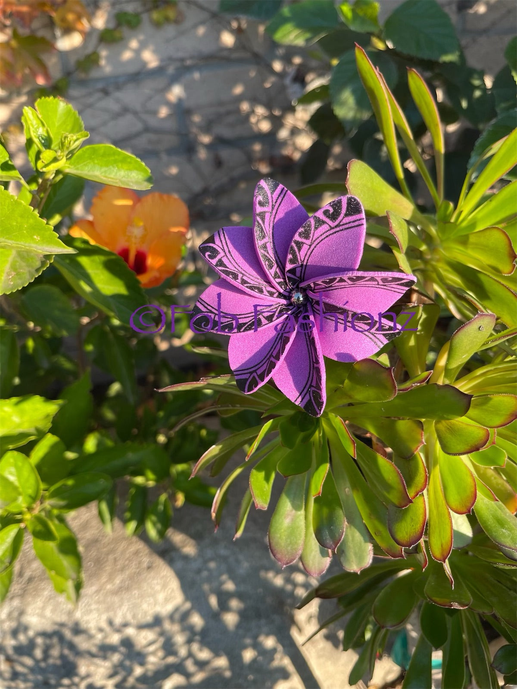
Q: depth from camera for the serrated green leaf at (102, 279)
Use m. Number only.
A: 0.375
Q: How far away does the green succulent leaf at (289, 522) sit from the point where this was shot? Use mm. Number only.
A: 329
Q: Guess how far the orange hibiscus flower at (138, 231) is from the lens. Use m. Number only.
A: 0.407
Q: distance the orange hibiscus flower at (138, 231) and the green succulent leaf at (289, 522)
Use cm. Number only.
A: 19.6
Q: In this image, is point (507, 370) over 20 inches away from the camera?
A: nope
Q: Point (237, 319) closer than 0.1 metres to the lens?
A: nope
